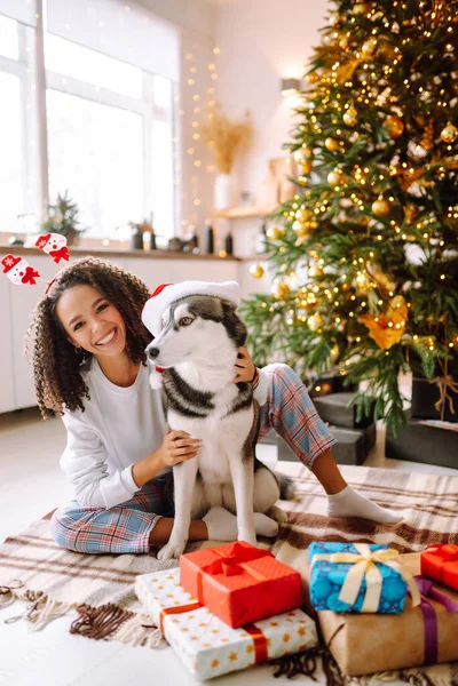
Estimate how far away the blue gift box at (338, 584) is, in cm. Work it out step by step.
Opposite edges: (309, 582), (406, 583)
True size ≈ 17.8 cm
Apparent size = √((406 − 309)² + (583 − 582)²) = 97 px
Focal length ≈ 590 px
Distance from the camera = focal length × true size ÷ apparent size = 590 × 17.8 ÷ 97 = 108.3 cm
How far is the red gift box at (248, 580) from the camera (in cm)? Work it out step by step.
Opposite edges: (180, 585), (302, 585)
True size ≈ 24.1 cm
Apparent size = 302 − 180 = 122 px
Distance from the camera = focal length × true size ÷ apparent size = 590 × 24.1 ÷ 122 = 116.5 cm
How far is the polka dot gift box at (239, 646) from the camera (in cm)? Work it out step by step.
Opposite edges: (134, 582), (318, 644)
True size ≈ 36.4 cm
Apparent size = √((318 − 134)² + (644 − 582)²) = 194 px
Distance from the camera = focal length × true size ÷ apparent size = 590 × 36.4 ÷ 194 = 110.7 cm
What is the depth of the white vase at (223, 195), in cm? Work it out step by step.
Opposite edges: (225, 174), (224, 210)
True size ≈ 32.3 cm
Apparent size = √((225 − 224)² + (210 − 174)²) = 36 px
Distance from the camera = focal length × true size ÷ apparent size = 590 × 32.3 ÷ 36 = 529.4 cm
